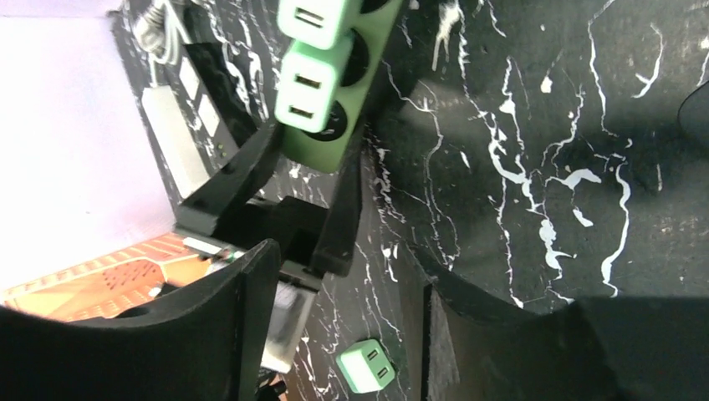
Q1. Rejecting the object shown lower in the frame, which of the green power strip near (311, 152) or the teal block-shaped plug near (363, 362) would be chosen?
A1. The green power strip.

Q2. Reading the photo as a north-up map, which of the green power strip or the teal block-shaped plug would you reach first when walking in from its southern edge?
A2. The teal block-shaped plug.

